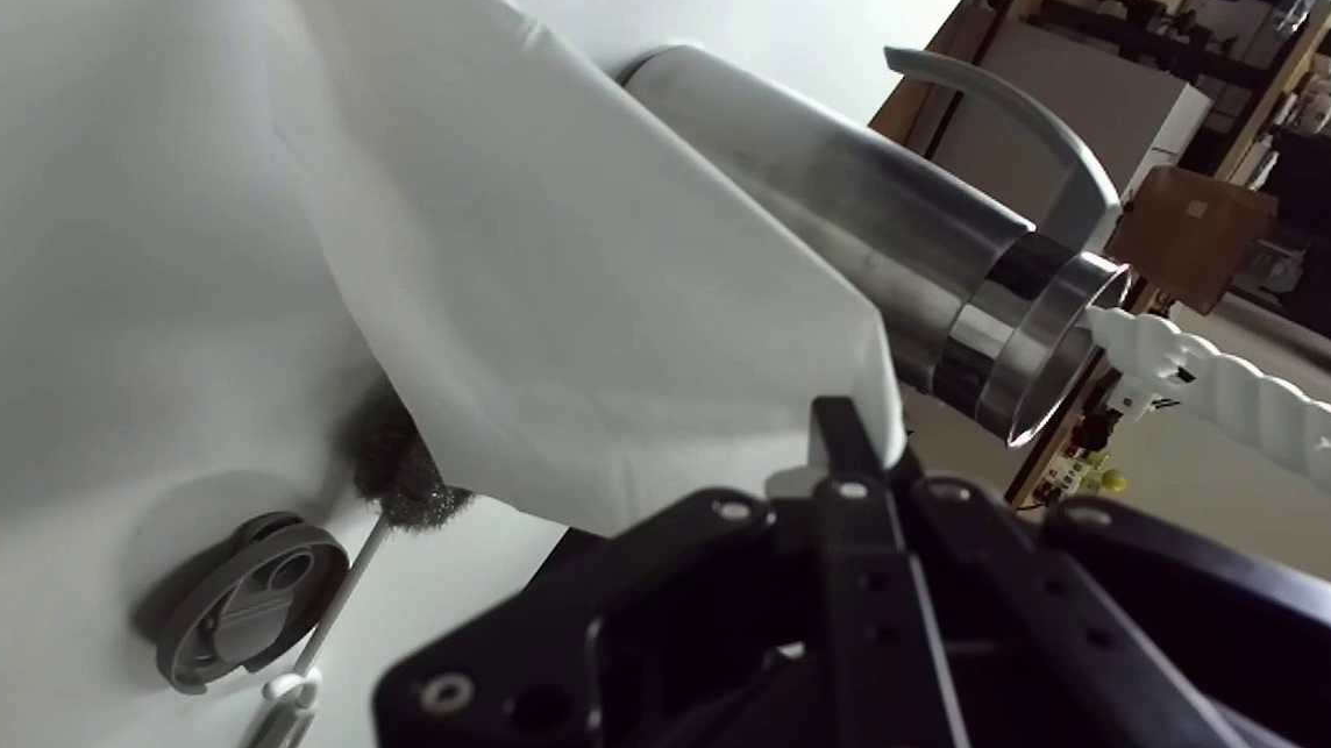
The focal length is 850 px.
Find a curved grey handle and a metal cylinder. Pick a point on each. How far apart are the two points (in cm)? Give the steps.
Curved grey handle: at (1086, 202), depth ≈ 32.1 cm
Metal cylinder: at (977, 286), depth ≈ 31.7 cm
Difference across the image ≈ 5.3 cm
Depth difference = 32.1 - 31.7 = 0.4 cm
Straight-line distance = √(difference across the image² + depth difference²) = √(5.3² + 0.4²) = 5.3 cm
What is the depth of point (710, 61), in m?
0.409
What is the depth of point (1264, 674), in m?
0.102
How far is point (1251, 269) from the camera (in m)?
3.061
